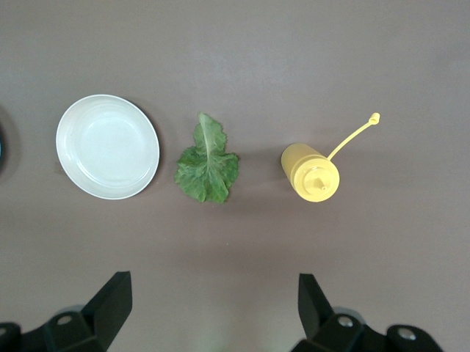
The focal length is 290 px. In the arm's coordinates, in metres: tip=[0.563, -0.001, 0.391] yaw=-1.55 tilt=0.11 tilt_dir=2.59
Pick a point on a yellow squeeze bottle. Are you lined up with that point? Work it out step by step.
Yellow squeeze bottle: pixel (312, 174)
Spot straight below the gripper: (241, 165)
Offset right in the image: about 0.099 m
Offset up in the image: about 0.017 m, after correcting for the viewing angle (in raw pixels, the point is below the landing spot)
Image right, in the arm's axes = (cos(yaw), sin(yaw)) = (cos(-1.55), sin(-1.55)) = (0.021, -1.000)
Image up, in the arm's axes = (-sin(yaw), cos(yaw)) = (1.000, 0.021)
Move = offset right * image right + offset up * image up = 0.099 * (0.021, -1.000) + 0.017 * (1.000, 0.021) = (0.019, -0.099) m
Goal = tip + move = (0.563, -0.001) + (0.019, -0.099) = (0.582, -0.100) m
Length of the move = sqrt(0.019^2 + (-0.099)^2) = 0.101 m
Lined up (within 0.02 m)? 0.101 >= 0.02, so no
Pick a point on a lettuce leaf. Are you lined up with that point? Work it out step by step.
Lettuce leaf: pixel (206, 174)
Spot straight below the gripper: (241, 165)
Offset right in the image: about -0.065 m
Offset up in the image: about -0.015 m
Image right, in the arm's axes = (cos(yaw), sin(yaw)) = (cos(-1.55), sin(-1.55)) = (0.021, -1.000)
Image up, in the arm's axes = (-sin(yaw), cos(yaw)) = (1.000, 0.021)
Move = offset right * image right + offset up * image up = -0.065 * (0.021, -1.000) + (-0.015) * (1.000, 0.021) = (-0.016, 0.065) m
Goal = tip + move = (0.563, -0.001) + (-0.016, 0.065) = (0.547, 0.064) m
Length of the move = sqrt((-0.016)^2 + 0.065^2) = 0.067 m
Lined up (within 0.02 m)? 0.067 >= 0.02, so no
